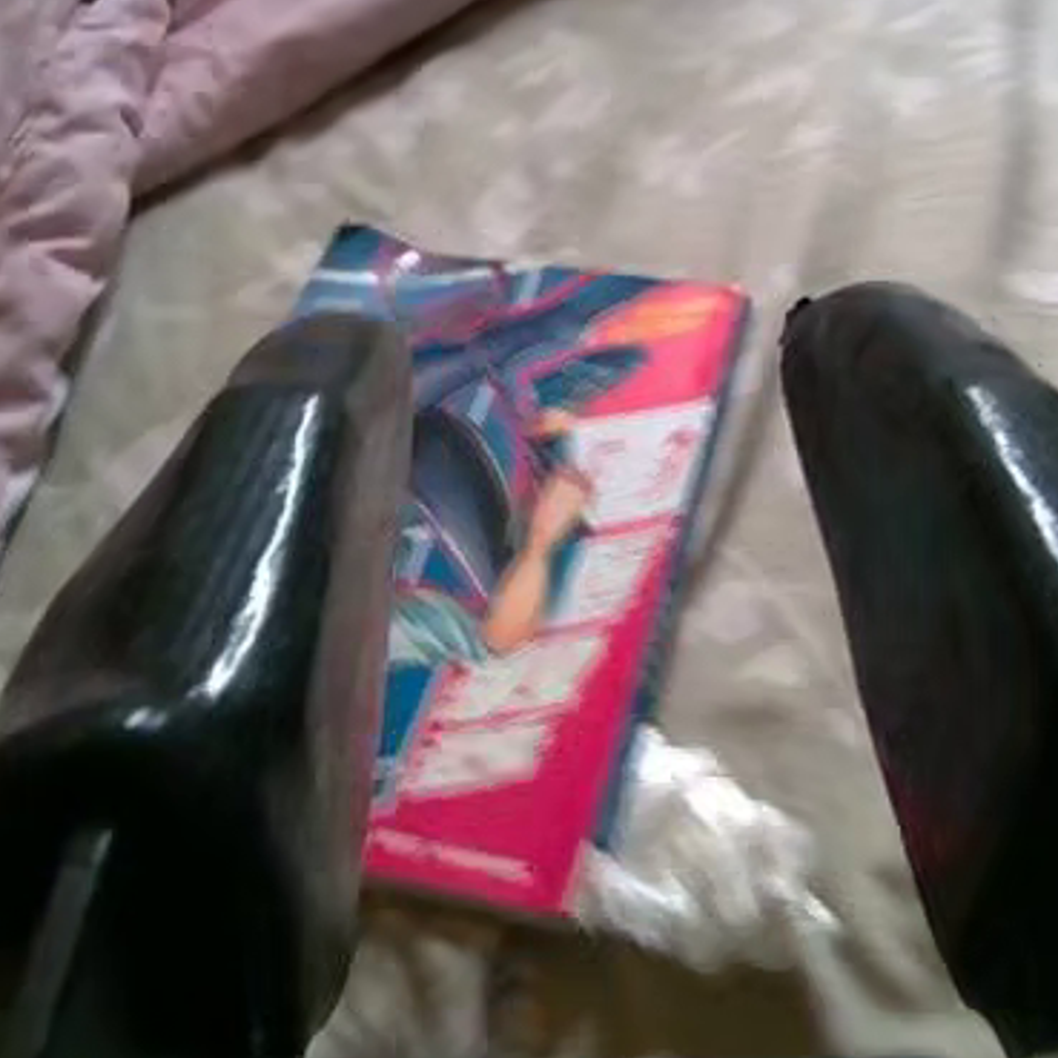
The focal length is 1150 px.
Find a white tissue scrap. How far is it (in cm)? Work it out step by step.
Position in the image: (703, 878)
Edges: (620, 828), (832, 916)
Size in pixels = √((832 - 620)² + (916 - 828)²) = 230 px
Physical size ≈ 5.1 cm
Distance = focal length · physical size / size in pixels = 1150 · 5.1 / 230 = 25.5 cm
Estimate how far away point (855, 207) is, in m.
0.421
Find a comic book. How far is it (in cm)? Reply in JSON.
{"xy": [569, 385], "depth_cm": 36.2}
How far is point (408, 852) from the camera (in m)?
0.269
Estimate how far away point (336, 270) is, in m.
0.401
